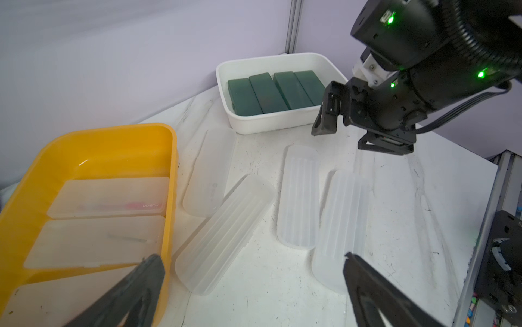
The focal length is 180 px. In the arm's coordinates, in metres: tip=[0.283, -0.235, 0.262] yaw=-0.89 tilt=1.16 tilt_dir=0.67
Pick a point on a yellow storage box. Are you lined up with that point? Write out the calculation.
Yellow storage box: at (172, 169)
Going straight down, the gripper lands at: (253, 304)
Offset right in the image ~ -0.150 m
Offset up in the image ~ 0.180 m
Image right, in the arm's axes = (cos(yaw), sin(yaw)) = (cos(-0.89), sin(-0.89)) = (0.629, -0.777)
Image up, in the arm's axes = (-sin(yaw), cos(yaw)) = (0.777, 0.629)
Move = offset right * image right + offset up * image up = -0.150 * (0.629, -0.777) + 0.180 * (0.777, 0.629) = (0.046, 0.230) m
Target = tip + move = (0.283, -0.235) + (0.046, 0.230) = (0.329, -0.005) m
Length of the move = sqrt(0.046**2 + 0.230**2) = 0.235 m
Lined up (within 0.02 m)? 0.235 >= 0.02, so no
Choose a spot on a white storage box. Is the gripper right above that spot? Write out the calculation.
White storage box: at (282, 121)
Going straight down, the gripper lands at: (253, 304)
Offset right in the image ~ 0.066 m
Offset up in the image ~ 0.338 m
Image right, in the arm's axes = (cos(yaw), sin(yaw)) = (cos(-0.89), sin(-0.89)) = (0.629, -0.777)
Image up, in the arm's axes = (-sin(yaw), cos(yaw)) = (0.777, 0.629)
Move = offset right * image right + offset up * image up = 0.066 * (0.629, -0.777) + 0.338 * (0.777, 0.629) = (0.304, 0.161) m
Target = tip + move = (0.283, -0.235) + (0.304, 0.161) = (0.587, -0.074) m
Length of the move = sqrt(0.304**2 + 0.161**2) = 0.344 m
Lined up (within 0.02 m)? 0.344 >= 0.02, so no
